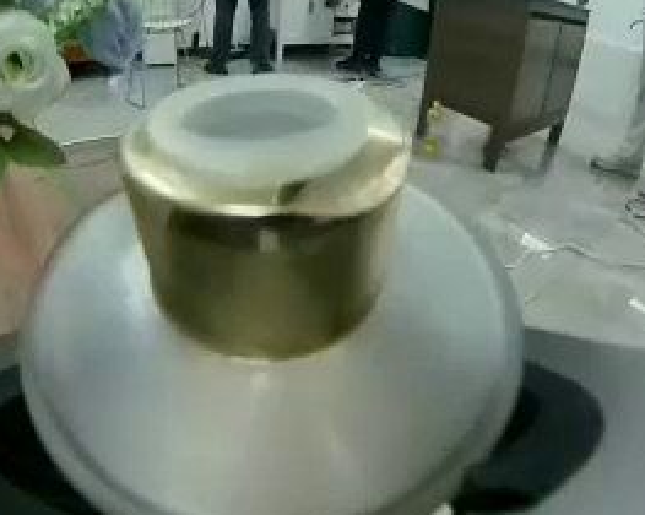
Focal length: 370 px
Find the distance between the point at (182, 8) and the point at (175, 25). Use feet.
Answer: roughly 4.1 ft
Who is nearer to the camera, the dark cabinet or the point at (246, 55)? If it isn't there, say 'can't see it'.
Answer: Looks like the dark cabinet.
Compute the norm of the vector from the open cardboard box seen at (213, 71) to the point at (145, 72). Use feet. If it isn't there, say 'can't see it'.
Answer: can't see it
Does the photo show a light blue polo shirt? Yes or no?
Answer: No.
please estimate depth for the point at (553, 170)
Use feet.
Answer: About 5.4 ft from the camera.
